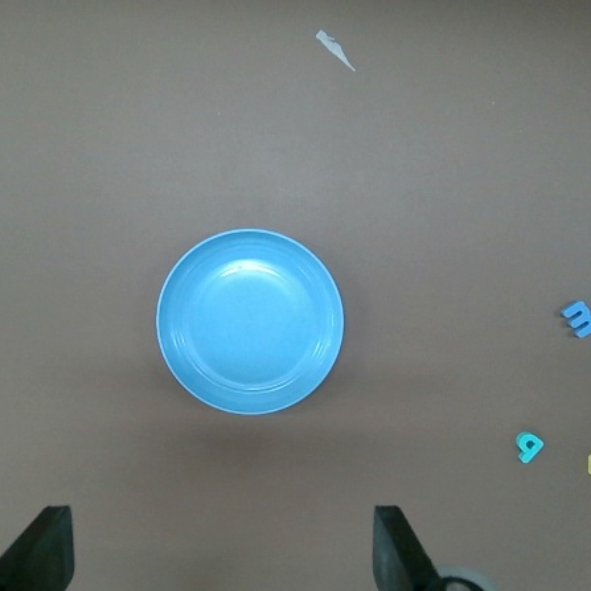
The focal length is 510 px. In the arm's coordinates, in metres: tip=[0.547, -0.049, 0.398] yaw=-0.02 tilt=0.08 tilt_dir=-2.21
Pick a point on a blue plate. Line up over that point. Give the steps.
Blue plate: pixel (250, 323)
Where the gripper would land: (263, 324)
Offset right in the image ≈ -0.015 m
Offset up in the image ≈ 0.002 m
Image right, in the arm's axes = (cos(yaw), sin(yaw)) = (cos(-0.02), sin(-0.02)) = (1.000, -0.020)
Image up, in the arm's axes = (-sin(yaw), cos(yaw)) = (0.020, 1.000)
Move = offset right × image right + offset up × image up = -0.015 × (1.000, -0.020) + 0.002 × (0.020, 1.000) = (-0.015, 0.002) m
New position = tip + move = (0.547, -0.049) + (-0.015, 0.002) = (0.532, -0.047) m
Distance to move = √((-0.015)² + 0.002²) = 0.015 m
Lined up before moving (within 0.02 m)? 0.015 < 0.02, so yes
